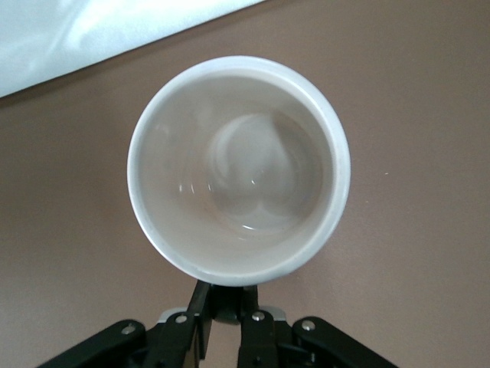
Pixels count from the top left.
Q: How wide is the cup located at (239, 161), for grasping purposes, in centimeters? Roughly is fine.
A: 10 centimeters
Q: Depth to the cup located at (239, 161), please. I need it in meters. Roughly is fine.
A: 0.21 meters
